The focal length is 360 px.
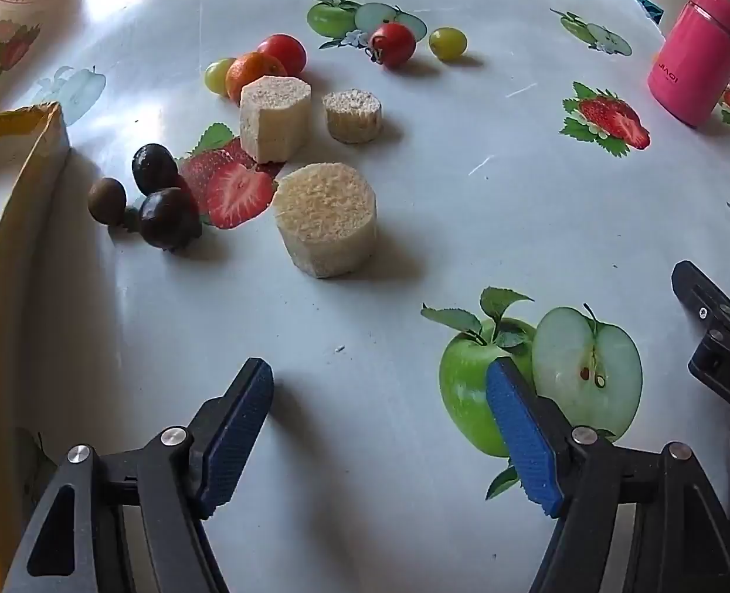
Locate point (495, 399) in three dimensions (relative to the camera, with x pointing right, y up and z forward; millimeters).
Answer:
(42, -34, 108)

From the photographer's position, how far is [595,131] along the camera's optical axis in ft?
0.593

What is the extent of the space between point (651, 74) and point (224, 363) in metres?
0.397

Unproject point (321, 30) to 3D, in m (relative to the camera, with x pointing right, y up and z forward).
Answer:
(-0.034, 0.192, 0.209)

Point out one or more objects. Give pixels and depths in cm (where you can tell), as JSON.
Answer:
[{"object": "yellow tray", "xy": [21, 164]}, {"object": "red tomato", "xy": [282, 54], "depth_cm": 17.2}, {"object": "orange", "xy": [250, 74], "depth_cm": 15.3}, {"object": "worktop", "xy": [455, 234], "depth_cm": 15.1}, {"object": "green grape", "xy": [218, 76], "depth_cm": 17.0}]

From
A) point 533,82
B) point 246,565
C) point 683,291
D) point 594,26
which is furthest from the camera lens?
point 594,26

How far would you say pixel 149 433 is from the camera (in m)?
0.115

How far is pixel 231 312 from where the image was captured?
5.35 inches

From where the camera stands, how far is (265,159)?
16.2 centimetres

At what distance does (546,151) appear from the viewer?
0.565 feet

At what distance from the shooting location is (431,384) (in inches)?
4.88

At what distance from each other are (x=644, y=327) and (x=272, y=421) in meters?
0.164

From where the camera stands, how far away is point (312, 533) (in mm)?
103

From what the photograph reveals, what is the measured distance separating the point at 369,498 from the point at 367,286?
79mm

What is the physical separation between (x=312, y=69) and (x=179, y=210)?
0.132 metres

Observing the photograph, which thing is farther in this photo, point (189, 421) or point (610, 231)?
point (610, 231)

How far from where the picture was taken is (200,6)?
0.202m

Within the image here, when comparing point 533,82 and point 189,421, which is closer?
point 189,421
